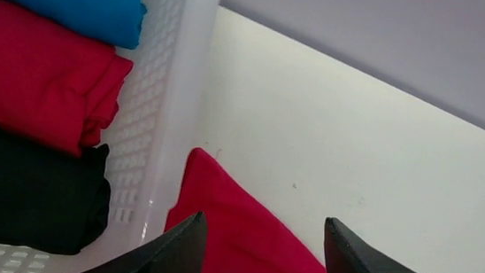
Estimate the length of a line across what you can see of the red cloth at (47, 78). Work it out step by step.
Real span ≈ 6.5 cm
Edge pixels: (26, 135), (66, 29)
Span in the image = √((66 - 26)² + (135 - 29)²) = 113 px
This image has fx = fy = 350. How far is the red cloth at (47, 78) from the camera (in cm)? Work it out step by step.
Depth = focal length · real span / span in the image = 350 · 6.5 / 113 = 20.1 cm
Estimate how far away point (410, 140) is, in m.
0.411
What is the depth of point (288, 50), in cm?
34.1
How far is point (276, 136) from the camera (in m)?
0.327
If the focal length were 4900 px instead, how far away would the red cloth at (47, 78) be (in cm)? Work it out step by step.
Depth = focal length · real span / span in the image = 4900 · 6.5 / 113 = 281.9 cm
